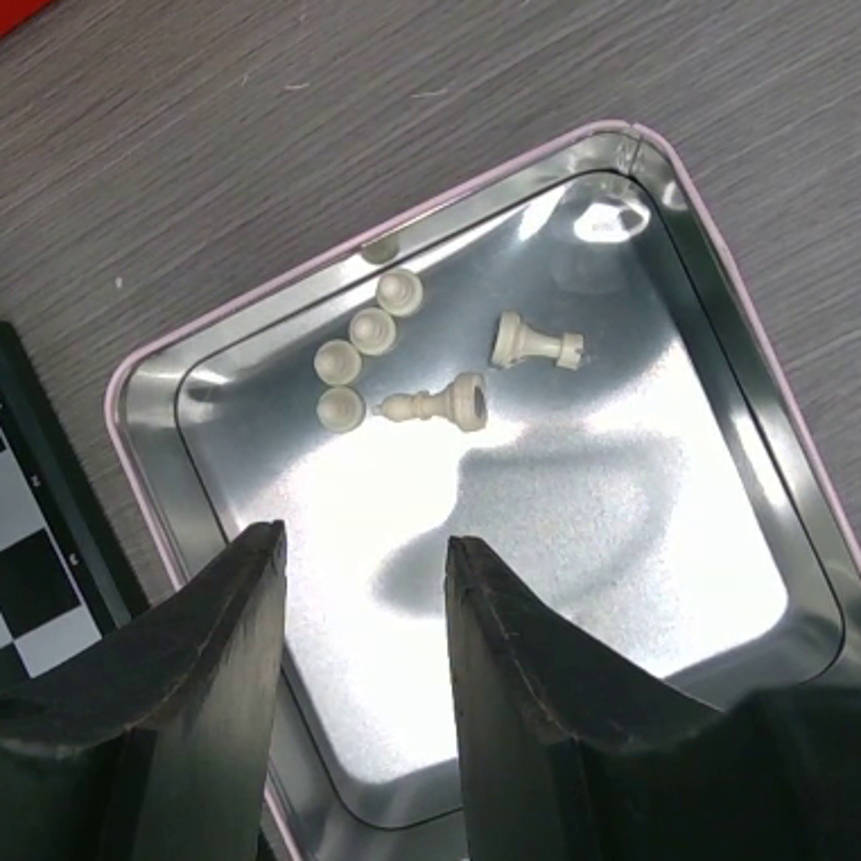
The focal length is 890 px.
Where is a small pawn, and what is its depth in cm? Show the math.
Pixel: (457, 403)
Edge pixels: (383, 403), (484, 403)
Apparent size = 484 - 383 = 101 px
True size ≈ 3.5 cm
Distance = focal length * true size / apparent size = 890 * 3.5 / 101 = 30.8 cm
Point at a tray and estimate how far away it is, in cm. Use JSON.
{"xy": [649, 482], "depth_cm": 29.1}
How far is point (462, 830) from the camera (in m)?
0.293
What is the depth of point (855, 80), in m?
0.277
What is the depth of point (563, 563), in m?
0.297
